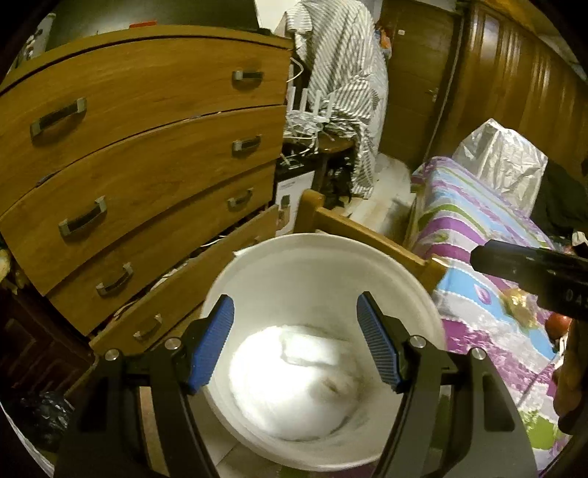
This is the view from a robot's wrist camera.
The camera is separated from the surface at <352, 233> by 32.4cm.
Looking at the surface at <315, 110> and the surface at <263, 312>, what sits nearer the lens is the surface at <263, 312>.
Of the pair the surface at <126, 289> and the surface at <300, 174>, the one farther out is the surface at <300, 174>.
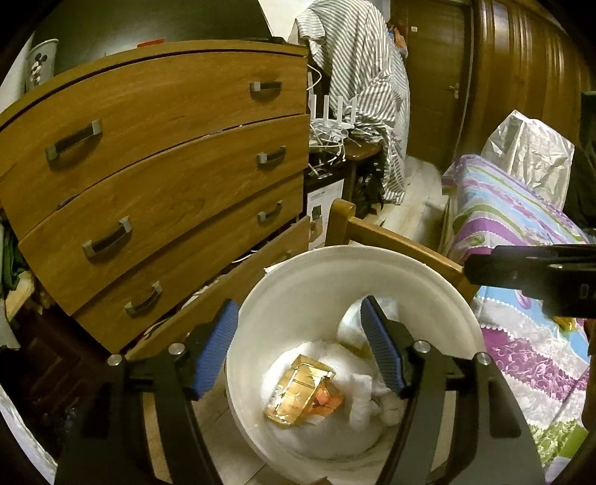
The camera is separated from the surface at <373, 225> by 31.6cm.
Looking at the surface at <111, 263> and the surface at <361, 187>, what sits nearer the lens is the surface at <111, 263>.
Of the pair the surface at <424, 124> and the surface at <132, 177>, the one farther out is the surface at <424, 124>.
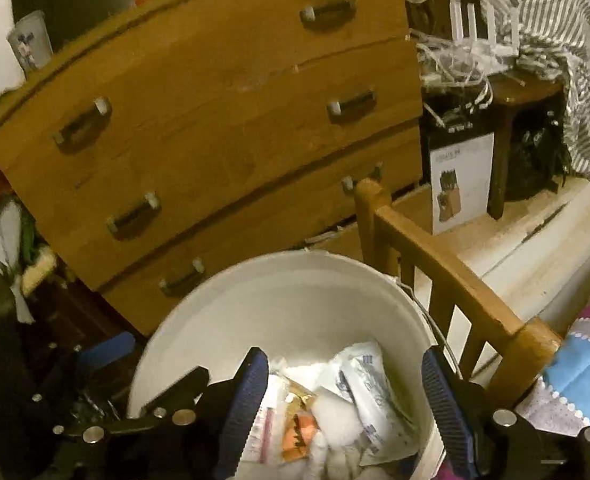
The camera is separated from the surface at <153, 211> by 52.3cm.
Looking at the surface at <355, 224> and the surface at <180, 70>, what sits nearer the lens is the surface at <180, 70>.
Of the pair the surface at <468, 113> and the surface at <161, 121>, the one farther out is the surface at <468, 113>.
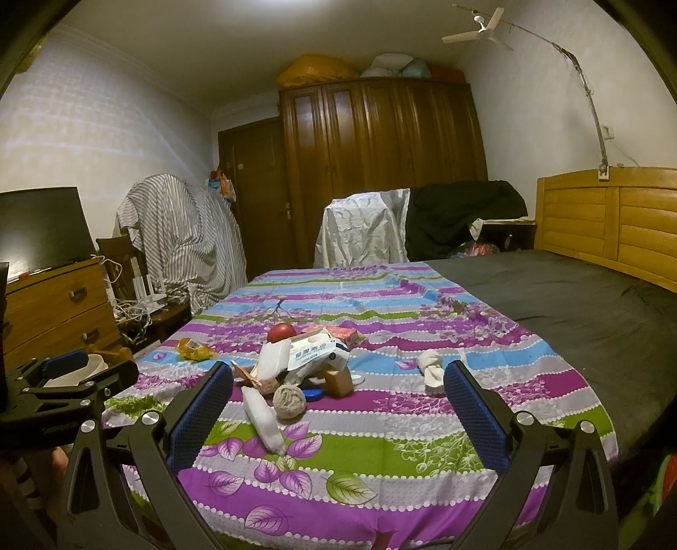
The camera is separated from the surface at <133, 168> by 131.5cm.
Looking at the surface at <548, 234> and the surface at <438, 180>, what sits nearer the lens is the surface at <548, 234>.
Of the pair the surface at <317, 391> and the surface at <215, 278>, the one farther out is the surface at <215, 278>.
